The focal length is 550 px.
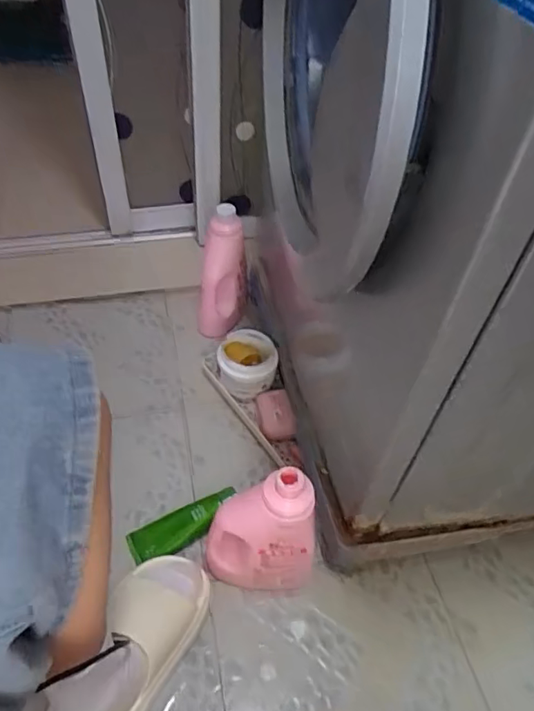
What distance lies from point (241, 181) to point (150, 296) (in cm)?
31.1

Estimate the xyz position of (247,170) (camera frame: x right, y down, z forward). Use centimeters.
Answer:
(-4.1, -37.4, 113.5)

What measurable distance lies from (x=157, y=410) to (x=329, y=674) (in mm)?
481

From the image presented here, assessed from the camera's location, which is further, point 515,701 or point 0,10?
point 0,10

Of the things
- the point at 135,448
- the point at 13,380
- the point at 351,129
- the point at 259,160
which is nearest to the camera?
the point at 13,380

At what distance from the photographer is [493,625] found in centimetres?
69.5

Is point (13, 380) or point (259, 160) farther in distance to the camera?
point (259, 160)

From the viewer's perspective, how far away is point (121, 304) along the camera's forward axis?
1.053 meters

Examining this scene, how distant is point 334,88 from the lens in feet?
1.854

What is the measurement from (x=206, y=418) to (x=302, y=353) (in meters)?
0.216

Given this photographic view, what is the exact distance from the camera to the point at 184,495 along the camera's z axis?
0.778 m

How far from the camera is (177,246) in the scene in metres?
1.227

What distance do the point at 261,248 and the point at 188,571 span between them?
0.769 meters

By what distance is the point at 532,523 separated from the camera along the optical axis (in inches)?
28.46

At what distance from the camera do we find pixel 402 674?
2.172 ft

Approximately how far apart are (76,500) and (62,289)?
99.6 cm

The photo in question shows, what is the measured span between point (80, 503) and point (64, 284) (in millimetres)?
990

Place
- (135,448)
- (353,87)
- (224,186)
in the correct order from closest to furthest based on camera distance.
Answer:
(353,87) → (135,448) → (224,186)

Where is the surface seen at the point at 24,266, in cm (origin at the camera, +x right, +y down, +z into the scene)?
(-54.0, -19.7, 120.4)

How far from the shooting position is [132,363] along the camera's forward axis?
978 mm

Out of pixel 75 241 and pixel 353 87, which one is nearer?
pixel 353 87

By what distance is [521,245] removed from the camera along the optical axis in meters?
0.352

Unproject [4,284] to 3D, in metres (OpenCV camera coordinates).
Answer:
(-0.591, -0.159, 1.214)
